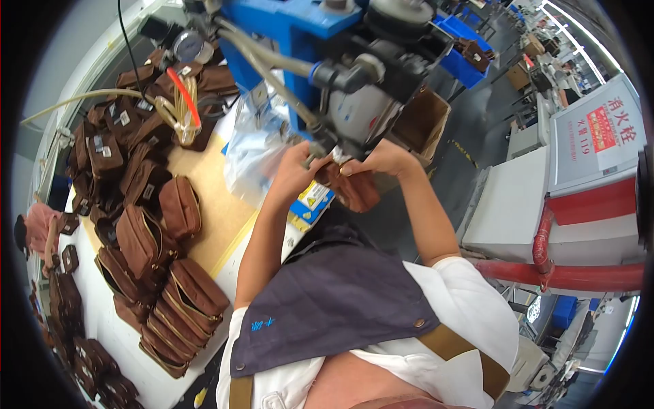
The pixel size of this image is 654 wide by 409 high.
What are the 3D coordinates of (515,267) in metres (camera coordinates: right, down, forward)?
(0.977, 0.369, 0.750)

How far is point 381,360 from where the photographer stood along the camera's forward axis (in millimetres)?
139

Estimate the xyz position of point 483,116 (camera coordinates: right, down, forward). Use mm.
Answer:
(1544, -830, 1615)

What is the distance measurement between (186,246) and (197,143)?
313 mm

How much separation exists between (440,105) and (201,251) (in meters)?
1.157

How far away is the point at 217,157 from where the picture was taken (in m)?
0.578

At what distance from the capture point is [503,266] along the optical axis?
844mm

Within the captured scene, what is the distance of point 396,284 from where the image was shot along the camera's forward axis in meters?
0.242

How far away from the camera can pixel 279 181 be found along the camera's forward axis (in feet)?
1.040

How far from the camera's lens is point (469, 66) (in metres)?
0.951

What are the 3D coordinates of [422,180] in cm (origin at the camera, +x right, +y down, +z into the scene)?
(16.6, -3.3, 36.3)

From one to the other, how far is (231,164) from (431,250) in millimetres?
517

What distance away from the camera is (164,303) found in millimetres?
392

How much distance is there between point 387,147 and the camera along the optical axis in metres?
0.344

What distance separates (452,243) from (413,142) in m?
0.824

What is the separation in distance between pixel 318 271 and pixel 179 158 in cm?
59.9

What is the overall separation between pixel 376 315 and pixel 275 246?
8.24 inches

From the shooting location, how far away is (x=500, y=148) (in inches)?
60.45
